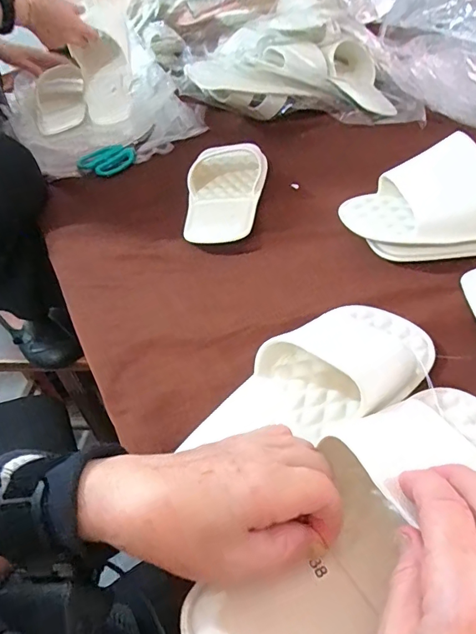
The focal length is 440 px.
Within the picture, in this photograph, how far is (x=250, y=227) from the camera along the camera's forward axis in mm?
498

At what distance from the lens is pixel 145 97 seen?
759 mm

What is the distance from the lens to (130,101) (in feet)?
2.507

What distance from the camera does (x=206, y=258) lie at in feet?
1.591

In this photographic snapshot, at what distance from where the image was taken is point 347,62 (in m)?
0.819

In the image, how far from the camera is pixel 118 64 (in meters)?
0.801

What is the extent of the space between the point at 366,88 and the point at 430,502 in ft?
2.442

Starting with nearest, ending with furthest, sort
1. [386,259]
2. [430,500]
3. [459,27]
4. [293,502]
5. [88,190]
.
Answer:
[430,500]
[293,502]
[386,259]
[88,190]
[459,27]

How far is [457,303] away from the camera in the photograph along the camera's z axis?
392 millimetres

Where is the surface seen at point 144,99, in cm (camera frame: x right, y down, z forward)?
(-16.0, -37.2, 75.9)

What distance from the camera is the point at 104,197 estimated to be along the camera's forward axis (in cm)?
63.0

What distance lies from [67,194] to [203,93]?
0.260 meters

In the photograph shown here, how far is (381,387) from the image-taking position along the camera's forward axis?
29.3 centimetres

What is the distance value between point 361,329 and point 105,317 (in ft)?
0.784

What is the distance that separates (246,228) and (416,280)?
18.6 cm

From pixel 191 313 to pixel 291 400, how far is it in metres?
0.148

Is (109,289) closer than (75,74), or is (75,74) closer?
(109,289)

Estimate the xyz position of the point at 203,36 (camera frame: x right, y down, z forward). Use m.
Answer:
(-0.074, -0.608, 0.961)

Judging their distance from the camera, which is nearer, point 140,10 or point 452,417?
point 452,417

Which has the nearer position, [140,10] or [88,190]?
[88,190]

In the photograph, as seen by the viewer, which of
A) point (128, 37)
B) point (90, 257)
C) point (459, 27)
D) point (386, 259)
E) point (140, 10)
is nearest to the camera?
point (386, 259)

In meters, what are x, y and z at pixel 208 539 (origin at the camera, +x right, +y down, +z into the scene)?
(-0.014, 0.105, 0.210)

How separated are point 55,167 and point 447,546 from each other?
729mm
